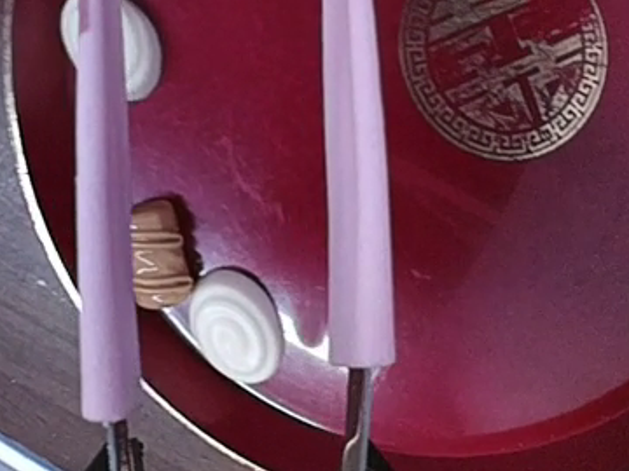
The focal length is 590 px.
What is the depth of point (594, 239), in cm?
16.8
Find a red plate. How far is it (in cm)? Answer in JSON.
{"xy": [582, 135], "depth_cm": 16.6}
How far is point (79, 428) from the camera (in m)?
0.203
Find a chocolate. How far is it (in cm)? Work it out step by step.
Location: (163, 283)
Edge pixels: (145, 203), (168, 305)
Span in the image = √((168 - 145)² + (305 - 203)²) = 105 px
Physical span ≈ 3.2 cm
Depth = focal length · physical span / span in the image = 590 · 3.2 / 105 = 18.0 cm
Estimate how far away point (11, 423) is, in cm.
20.8
